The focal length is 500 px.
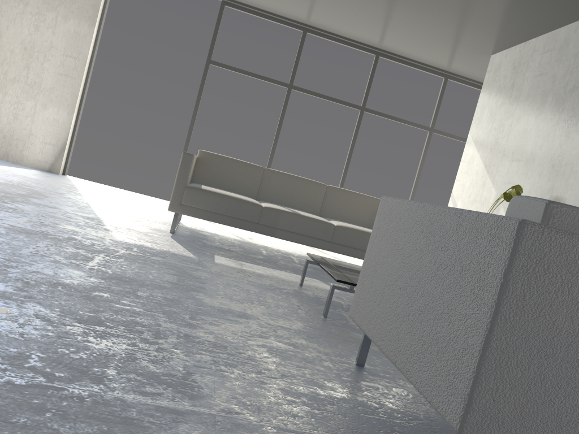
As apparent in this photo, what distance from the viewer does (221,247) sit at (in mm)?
3565

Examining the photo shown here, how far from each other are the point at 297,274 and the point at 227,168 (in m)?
1.32

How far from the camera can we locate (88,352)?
4.16 feet

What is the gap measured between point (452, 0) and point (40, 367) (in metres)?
4.44

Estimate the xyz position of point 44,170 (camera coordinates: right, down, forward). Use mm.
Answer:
(-2761, -527, 5661)

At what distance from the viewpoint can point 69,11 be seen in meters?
5.54

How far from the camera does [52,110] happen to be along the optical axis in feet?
18.4

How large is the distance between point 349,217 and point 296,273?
122cm

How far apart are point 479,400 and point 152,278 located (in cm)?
154

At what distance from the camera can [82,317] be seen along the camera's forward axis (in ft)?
4.90

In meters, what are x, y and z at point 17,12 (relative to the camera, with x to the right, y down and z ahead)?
(-2.96, -2.23, 5.46)

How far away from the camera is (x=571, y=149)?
12.6 feet

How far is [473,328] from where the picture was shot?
1.01 meters

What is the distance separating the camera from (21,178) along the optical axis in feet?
14.4

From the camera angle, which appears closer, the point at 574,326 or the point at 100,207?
the point at 574,326

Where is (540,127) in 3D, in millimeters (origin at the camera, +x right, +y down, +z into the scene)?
(2147, -766, 4283)

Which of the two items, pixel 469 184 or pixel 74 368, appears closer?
pixel 74 368

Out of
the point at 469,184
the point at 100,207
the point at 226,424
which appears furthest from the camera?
the point at 469,184

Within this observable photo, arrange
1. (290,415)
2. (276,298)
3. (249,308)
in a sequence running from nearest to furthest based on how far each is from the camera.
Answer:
(290,415)
(249,308)
(276,298)

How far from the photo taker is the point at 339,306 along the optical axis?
8.70 feet

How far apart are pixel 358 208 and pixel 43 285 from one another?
3.09m

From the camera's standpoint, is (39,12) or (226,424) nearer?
(226,424)

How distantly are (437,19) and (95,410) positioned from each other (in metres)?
4.88
